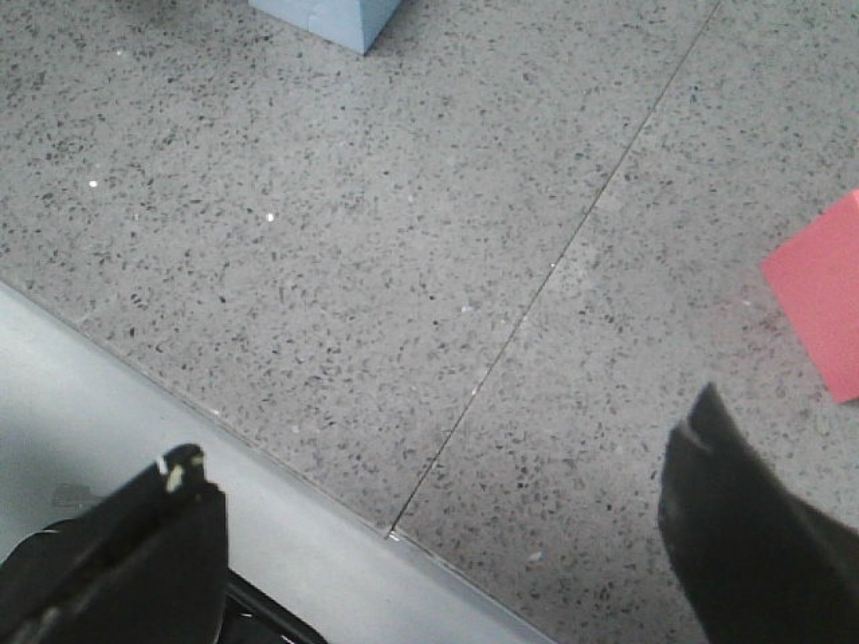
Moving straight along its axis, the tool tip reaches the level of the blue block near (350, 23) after 0.211 metres.
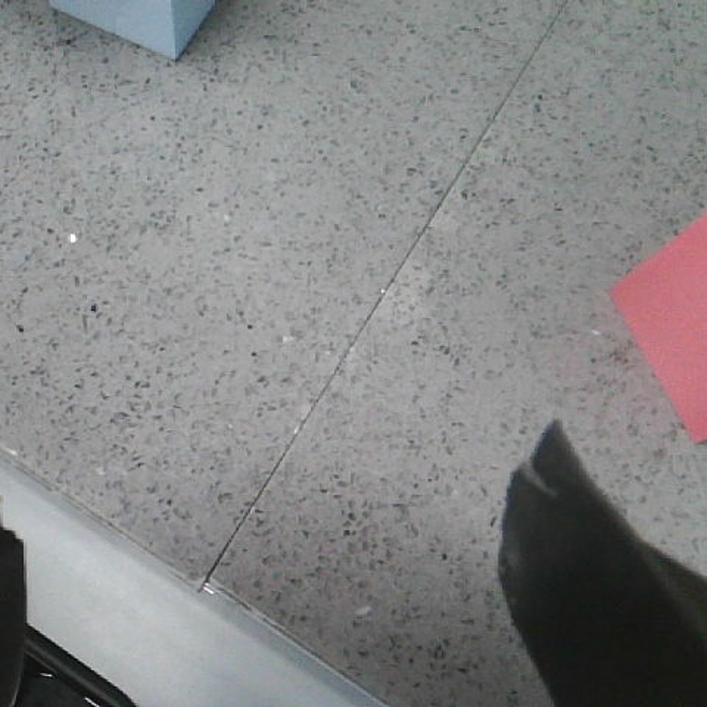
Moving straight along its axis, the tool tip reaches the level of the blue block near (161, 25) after 0.211 metres.
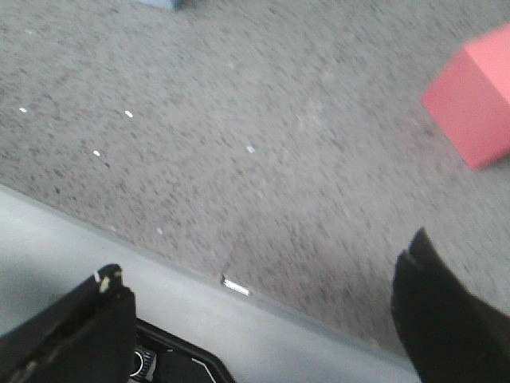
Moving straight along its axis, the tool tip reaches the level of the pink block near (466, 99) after 0.132 metres.
